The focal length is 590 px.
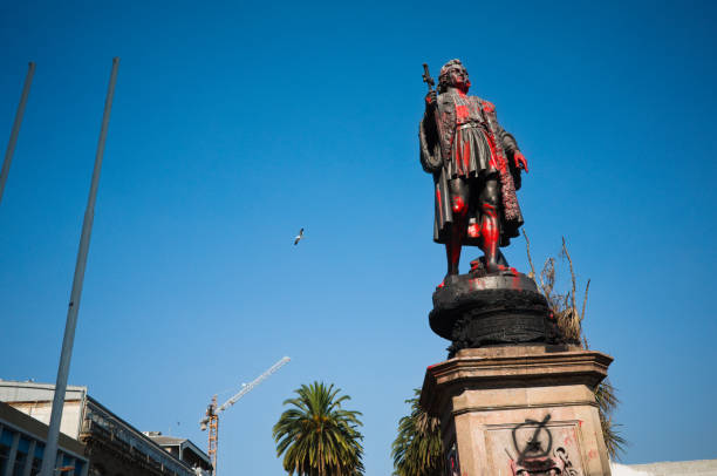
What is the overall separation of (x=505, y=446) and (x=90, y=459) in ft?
118

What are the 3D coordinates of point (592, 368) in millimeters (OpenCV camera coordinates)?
(2328, 1301, 5918)

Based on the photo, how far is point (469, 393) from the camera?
19.4 feet

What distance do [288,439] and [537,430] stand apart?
34.1 metres

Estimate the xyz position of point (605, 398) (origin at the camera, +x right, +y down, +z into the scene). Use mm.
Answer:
(8140, 5279, 19609)

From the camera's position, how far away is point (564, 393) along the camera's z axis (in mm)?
5941

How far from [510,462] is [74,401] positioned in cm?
3595

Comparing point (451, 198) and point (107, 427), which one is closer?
point (451, 198)

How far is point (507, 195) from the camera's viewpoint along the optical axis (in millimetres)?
7320

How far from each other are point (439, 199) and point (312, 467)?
105 ft

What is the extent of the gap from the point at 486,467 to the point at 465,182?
335 cm

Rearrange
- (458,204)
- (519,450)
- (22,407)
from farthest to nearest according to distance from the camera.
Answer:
1. (22,407)
2. (458,204)
3. (519,450)

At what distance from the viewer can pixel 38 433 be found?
2980 centimetres

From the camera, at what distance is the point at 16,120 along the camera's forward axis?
43.3 feet

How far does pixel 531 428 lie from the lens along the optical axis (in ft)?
18.9

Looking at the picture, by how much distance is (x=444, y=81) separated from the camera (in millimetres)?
8156

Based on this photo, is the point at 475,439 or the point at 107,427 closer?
the point at 475,439

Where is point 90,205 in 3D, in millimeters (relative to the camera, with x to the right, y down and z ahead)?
(-5238, -630, 11625)

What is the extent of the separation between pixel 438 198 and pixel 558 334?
216 centimetres

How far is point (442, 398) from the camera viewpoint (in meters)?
6.39

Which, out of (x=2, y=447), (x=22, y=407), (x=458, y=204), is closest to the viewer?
(x=458, y=204)

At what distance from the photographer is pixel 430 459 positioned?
32812 millimetres

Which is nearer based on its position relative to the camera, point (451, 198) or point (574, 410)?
point (574, 410)
